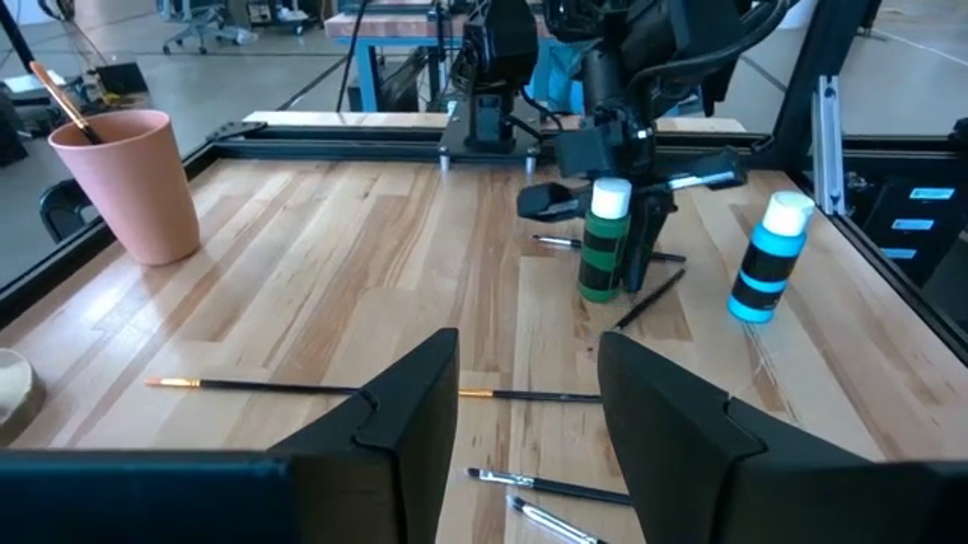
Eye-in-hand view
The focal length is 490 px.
So in this frame, is the gripper off to the left or the right of the white cap at <613, 188>?
A. left B. right
-> A
For the gripper to distance itself from the small green bottle, does it need to move left or right?
A. right B. left
-> B
Would 50 cm of travel straight ahead put the fingertips short of the small green bottle?
A. No B. Yes
-> A
